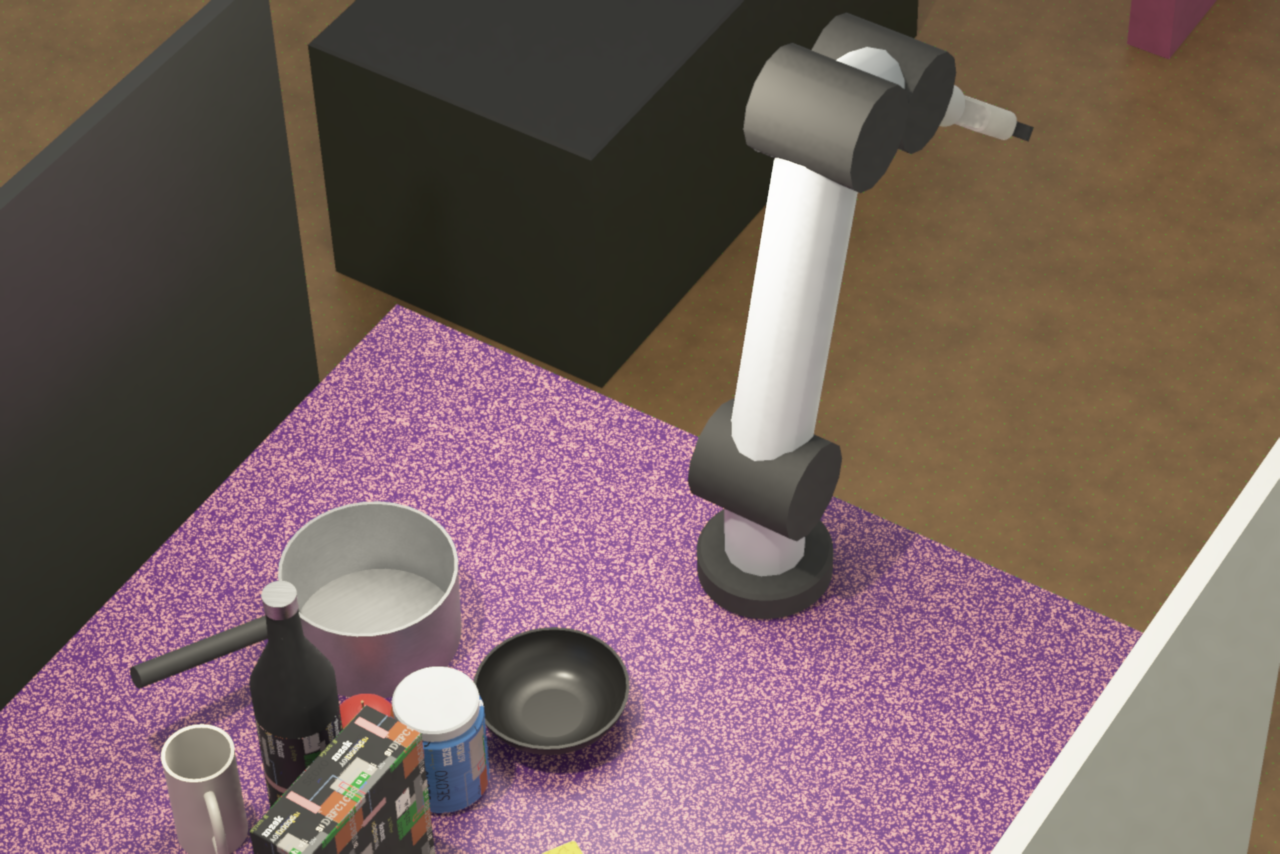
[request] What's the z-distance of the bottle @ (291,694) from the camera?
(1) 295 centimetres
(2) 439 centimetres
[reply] 1
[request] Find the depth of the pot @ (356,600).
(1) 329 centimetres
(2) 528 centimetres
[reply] 1
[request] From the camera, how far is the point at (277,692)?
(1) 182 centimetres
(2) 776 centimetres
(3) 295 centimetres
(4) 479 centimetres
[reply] 3
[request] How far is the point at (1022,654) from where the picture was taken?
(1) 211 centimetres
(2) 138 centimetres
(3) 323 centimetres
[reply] 3
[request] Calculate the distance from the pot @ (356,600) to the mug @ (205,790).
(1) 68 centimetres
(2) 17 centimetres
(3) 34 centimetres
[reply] 3
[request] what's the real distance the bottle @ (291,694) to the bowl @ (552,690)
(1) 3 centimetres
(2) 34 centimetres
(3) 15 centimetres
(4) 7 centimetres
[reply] 2
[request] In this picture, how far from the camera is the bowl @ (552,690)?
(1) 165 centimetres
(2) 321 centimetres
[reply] 2
